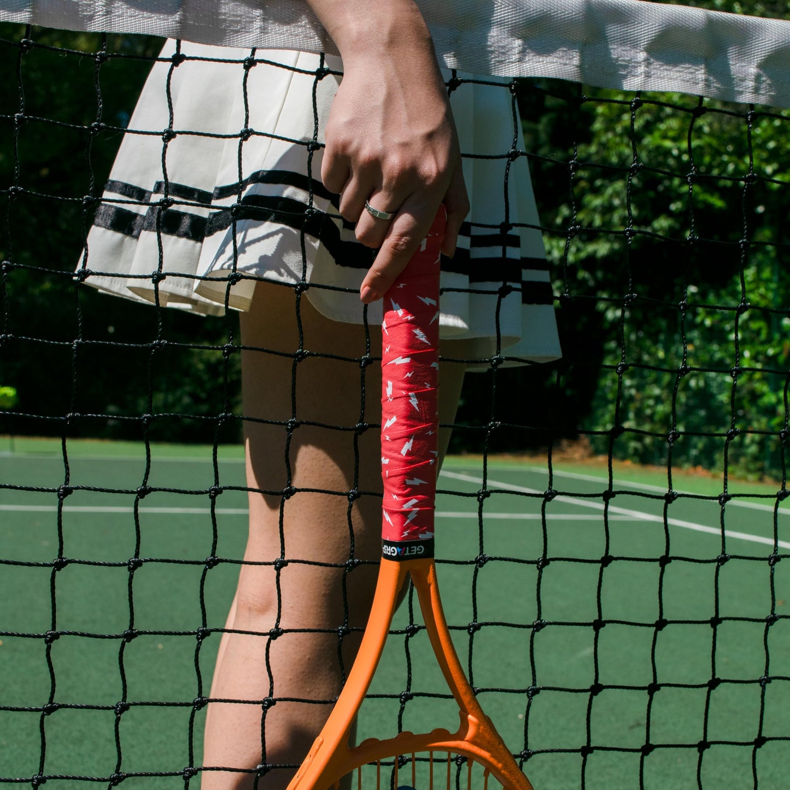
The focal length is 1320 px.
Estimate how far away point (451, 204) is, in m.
0.830
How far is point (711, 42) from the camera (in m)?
1.049
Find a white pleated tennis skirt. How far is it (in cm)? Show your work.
Position in the image: (279, 211)
Opposite edges: (117, 163), (543, 255)
Size in the image = sqrt((543 - 117)^2 + (255 - 163)^2) = 436 px
Physical size ≈ 32.3 cm
Depth = focal length * physical size / size in the image = 1320 * 32.3 / 436 = 97.8 cm
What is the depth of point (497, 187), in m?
1.013
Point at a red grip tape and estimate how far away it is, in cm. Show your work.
Position in the image: (410, 401)
Opposite edges: (403, 557), (441, 209)
Size in the image = sqrt((441 - 403)^2 + (557 - 209)^2) = 350 px
Physical size ≈ 22.4 cm
Depth = focal length * physical size / size in the image = 1320 * 22.4 / 350 = 84.5 cm
